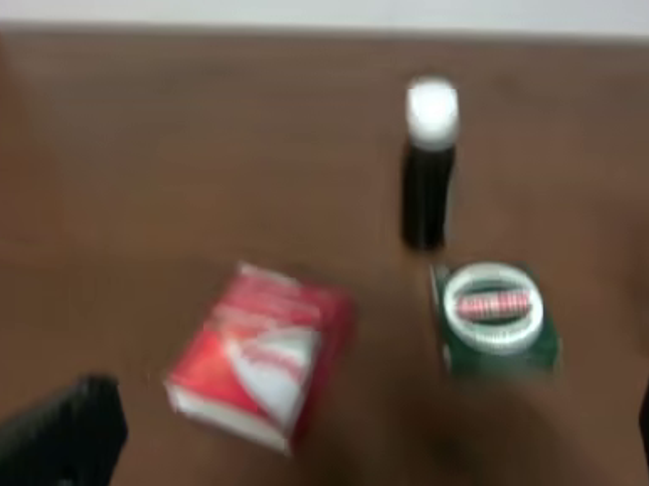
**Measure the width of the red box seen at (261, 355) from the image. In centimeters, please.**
About 7.3 centimeters

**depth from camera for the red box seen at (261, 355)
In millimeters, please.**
About 283 millimeters

